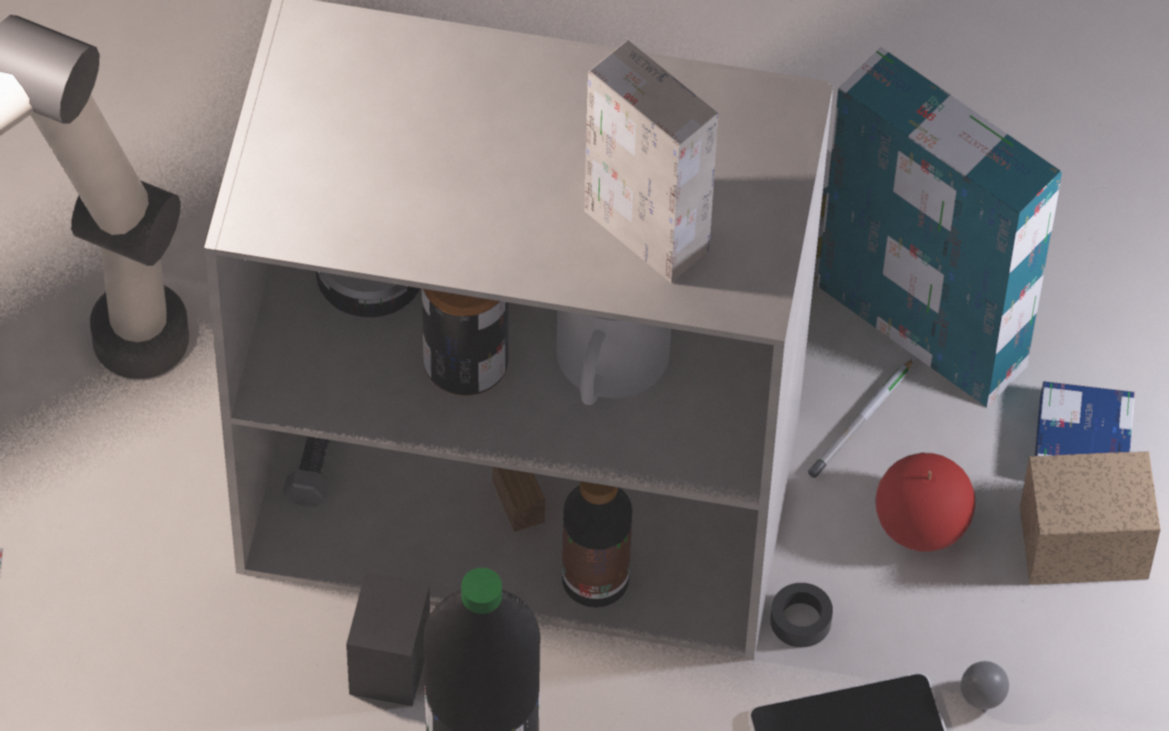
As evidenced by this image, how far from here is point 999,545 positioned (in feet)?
12.547

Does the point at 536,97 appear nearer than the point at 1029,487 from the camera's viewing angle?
Yes

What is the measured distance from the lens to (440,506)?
3.826m

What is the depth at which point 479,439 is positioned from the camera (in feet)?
11.767

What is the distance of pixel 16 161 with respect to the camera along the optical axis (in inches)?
158.00

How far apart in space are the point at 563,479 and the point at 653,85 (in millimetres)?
651

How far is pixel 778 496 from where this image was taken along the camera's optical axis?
3.717 meters

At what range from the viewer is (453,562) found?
3.799 m

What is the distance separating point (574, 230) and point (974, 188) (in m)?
0.412

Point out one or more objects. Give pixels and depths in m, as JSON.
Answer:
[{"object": "ball", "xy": [984, 684], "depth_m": 3.713}, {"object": "can", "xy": [464, 341], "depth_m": 3.537}]

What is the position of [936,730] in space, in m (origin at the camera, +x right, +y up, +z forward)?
(0.281, -0.291, 3.722)

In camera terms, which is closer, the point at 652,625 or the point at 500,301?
the point at 500,301

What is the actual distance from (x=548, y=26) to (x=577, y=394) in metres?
0.585

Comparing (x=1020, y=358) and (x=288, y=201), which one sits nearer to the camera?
(x=288, y=201)

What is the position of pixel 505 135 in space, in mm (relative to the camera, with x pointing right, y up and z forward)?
(-59, 170, 3453)

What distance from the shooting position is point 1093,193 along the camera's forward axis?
13.166 ft

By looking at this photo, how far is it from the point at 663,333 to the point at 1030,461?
0.376m

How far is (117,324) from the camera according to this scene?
3864 millimetres
